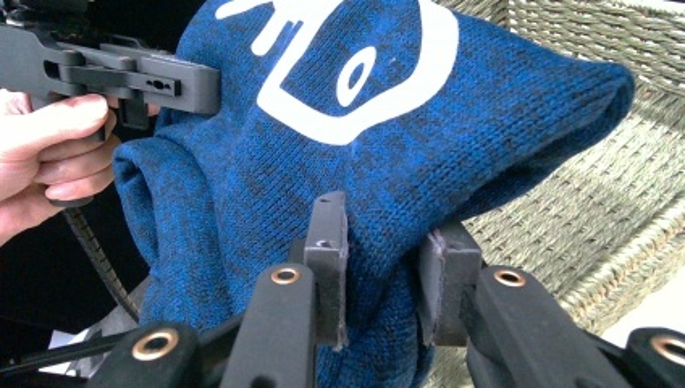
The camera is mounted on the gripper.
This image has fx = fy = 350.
Measured from the camera, the spot at column 537, row 227 is 10.5 inches away.
The range from the camera to the spot at column 278, row 89 is 5.8 inches.
The estimated distance from the spot at column 278, row 89 to the spot at column 564, row 126 is 4.3 inches.
Along the camera's viewing axis, the spot at column 246, row 283 is 5.0 inches out.
The spot at column 372, row 118 appears at a camera distance of 3.8 inches.
